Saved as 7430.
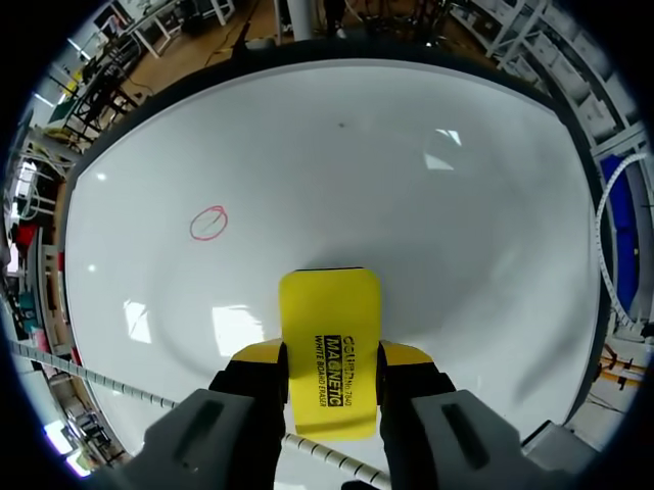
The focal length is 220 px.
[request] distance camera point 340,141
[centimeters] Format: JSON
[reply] {"estimate_cm": 14.0}
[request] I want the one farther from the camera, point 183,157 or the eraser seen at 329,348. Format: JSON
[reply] {"estimate": "point 183,157"}
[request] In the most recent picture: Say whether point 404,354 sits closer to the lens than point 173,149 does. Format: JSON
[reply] {"estimate": true}
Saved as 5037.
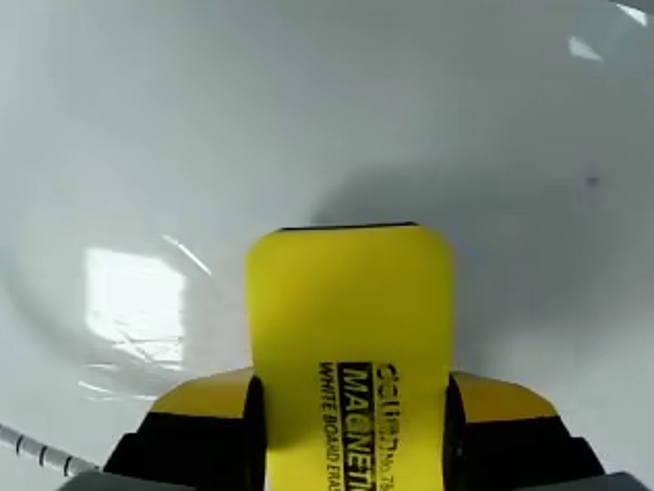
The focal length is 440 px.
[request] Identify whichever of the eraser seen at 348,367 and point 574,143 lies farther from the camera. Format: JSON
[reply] {"estimate": "point 574,143"}
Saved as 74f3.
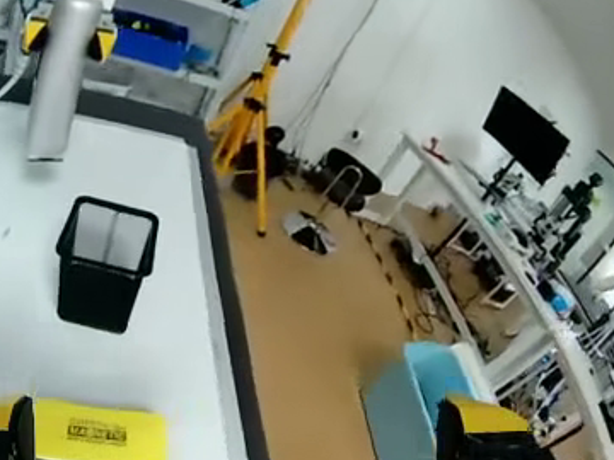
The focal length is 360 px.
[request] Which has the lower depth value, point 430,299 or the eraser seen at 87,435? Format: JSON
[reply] {"estimate": "eraser seen at 87,435"}
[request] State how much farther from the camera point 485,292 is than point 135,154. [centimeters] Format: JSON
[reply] {"estimate_cm": 257.8}
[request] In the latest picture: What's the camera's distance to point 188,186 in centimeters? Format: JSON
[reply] {"estimate_cm": 53.4}
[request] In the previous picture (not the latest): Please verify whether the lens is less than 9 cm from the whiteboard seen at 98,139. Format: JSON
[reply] {"estimate": false}
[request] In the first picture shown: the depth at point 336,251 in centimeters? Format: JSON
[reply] {"estimate_cm": 13.4}
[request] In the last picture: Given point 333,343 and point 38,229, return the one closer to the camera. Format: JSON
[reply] {"estimate": "point 38,229"}
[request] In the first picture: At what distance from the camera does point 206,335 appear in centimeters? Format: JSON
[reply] {"estimate_cm": 13.1}
